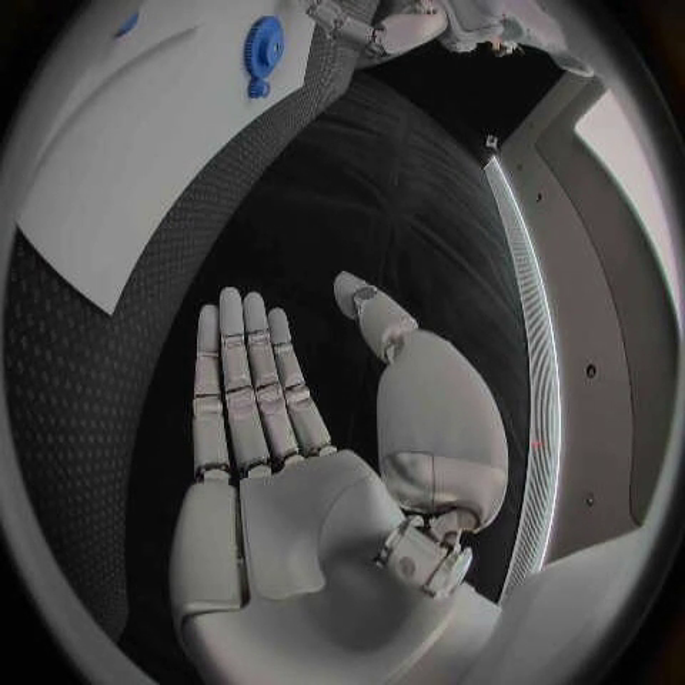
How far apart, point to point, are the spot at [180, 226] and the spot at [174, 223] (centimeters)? 1 centimeter
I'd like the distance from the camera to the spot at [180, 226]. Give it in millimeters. 146 millimeters
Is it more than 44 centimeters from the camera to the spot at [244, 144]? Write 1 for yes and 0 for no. 0
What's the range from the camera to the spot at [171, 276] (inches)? 6 inches
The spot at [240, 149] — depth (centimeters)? 18 centimeters
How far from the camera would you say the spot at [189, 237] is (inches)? 7 inches
